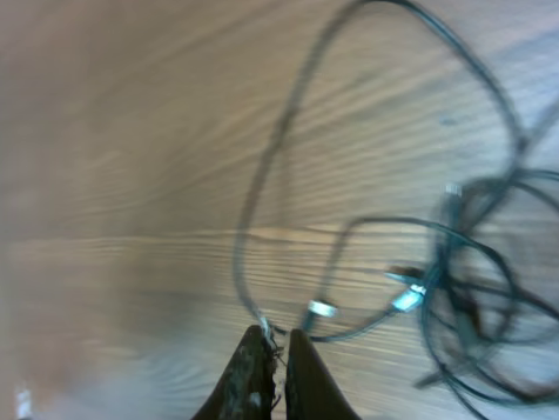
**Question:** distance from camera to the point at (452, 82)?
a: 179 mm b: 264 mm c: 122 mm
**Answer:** b

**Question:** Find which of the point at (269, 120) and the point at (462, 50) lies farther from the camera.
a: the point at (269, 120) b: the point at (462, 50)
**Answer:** a

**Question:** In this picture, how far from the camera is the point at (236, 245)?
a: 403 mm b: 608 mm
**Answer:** a

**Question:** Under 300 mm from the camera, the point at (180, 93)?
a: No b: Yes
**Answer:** a

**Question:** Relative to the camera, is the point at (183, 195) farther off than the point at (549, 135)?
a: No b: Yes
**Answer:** b

